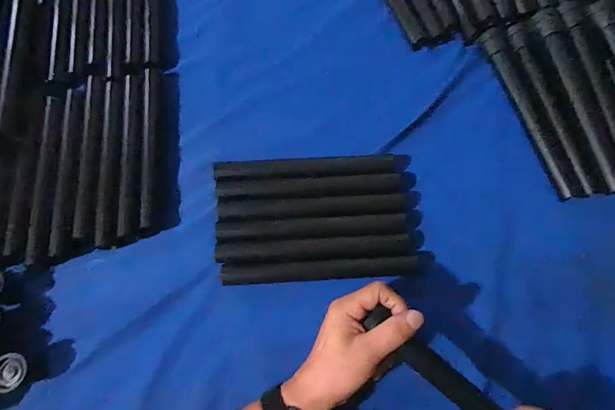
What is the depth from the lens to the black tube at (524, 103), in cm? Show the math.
Edges: (488, 31), (569, 199)
True size across the view ~ 24.4 cm
Apparent size = sqrt((569 - 488)**2 + (199 - 31)**2) = 187 px
Focal length ~ 350 px
Depth = focal length * true size / apparent size = 350 * 24.4 / 187 = 45.7 cm
